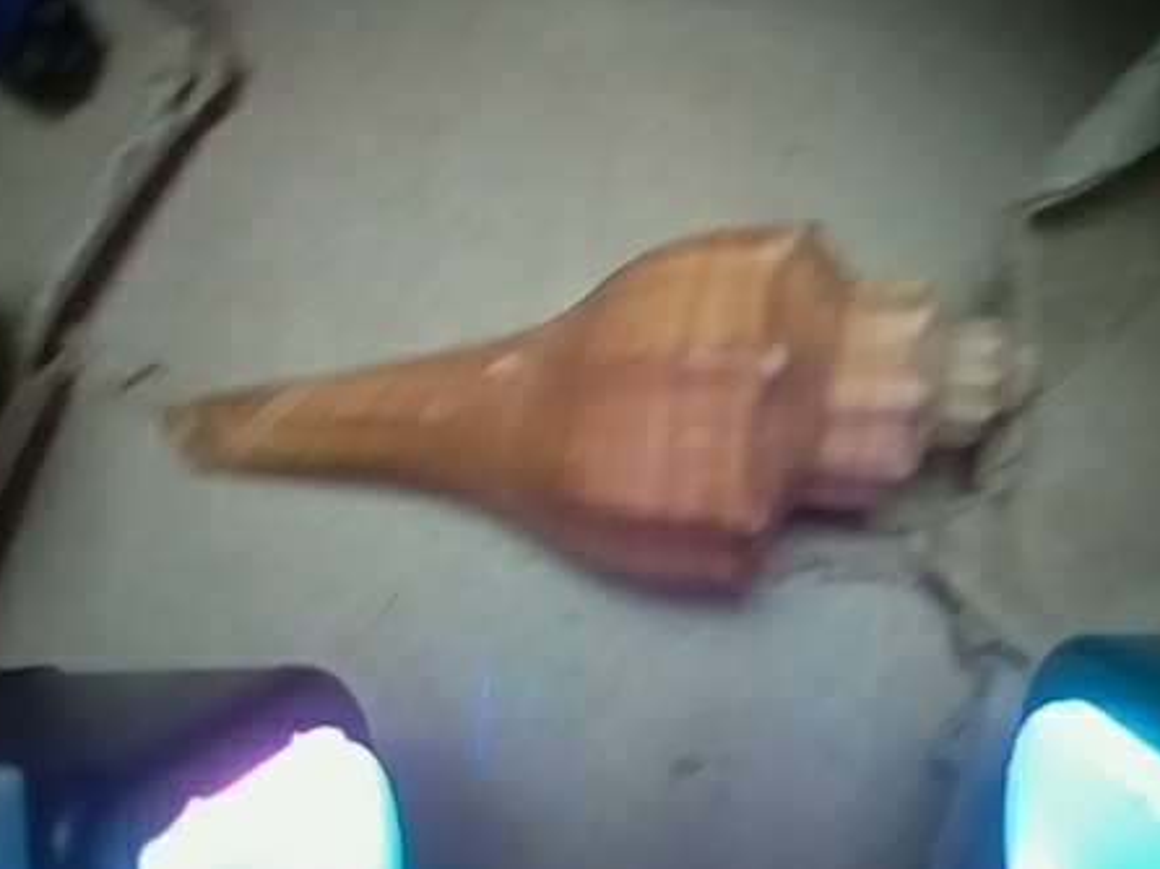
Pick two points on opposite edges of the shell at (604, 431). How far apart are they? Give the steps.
True size ≈ 2.5 cm
Endpoints: (566, 313), (653, 578)
Size in pixels = sqrt((653 - 566)^2 + (578 - 313)^2) = 279 px
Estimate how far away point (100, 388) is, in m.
0.091
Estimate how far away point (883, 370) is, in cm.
7.4
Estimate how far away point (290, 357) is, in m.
0.093
